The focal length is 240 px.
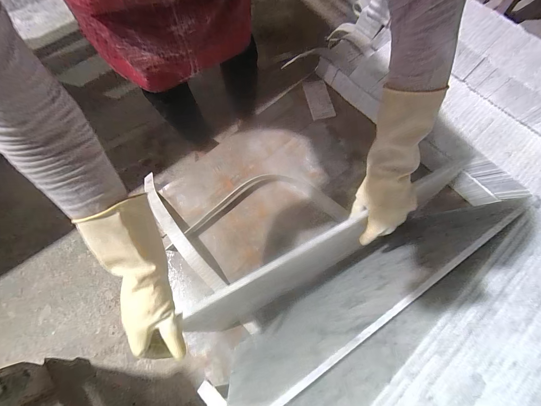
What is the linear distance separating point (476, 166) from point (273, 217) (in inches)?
21.53

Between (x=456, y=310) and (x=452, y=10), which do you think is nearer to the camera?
(x=452, y=10)

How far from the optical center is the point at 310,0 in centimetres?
126.1

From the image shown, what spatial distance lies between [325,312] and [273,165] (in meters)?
0.447

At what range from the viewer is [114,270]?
0.325 m

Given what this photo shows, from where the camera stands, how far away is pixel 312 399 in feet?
1.343

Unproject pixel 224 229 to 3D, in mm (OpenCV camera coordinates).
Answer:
(-132, 77, 700)

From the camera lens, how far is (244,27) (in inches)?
21.95

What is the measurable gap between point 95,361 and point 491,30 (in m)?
1.453

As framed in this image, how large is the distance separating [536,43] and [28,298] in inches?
63.76

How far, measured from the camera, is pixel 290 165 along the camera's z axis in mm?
759

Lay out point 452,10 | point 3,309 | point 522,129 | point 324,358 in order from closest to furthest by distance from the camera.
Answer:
1. point 452,10
2. point 324,358
3. point 522,129
4. point 3,309

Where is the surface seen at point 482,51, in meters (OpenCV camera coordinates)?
(0.534, -0.381, 0.615)

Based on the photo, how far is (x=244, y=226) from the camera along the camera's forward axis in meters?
0.702

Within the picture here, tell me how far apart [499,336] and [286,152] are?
2.016ft

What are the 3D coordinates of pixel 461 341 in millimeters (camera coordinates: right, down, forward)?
(269, 195, 345)

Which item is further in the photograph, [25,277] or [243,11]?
[25,277]

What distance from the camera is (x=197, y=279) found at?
0.650 metres

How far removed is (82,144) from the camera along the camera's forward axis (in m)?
0.271

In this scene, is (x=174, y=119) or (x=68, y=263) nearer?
(x=174, y=119)

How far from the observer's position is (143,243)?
1.065 feet

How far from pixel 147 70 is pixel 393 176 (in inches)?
21.59

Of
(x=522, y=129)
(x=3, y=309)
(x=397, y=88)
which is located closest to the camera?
(x=397, y=88)
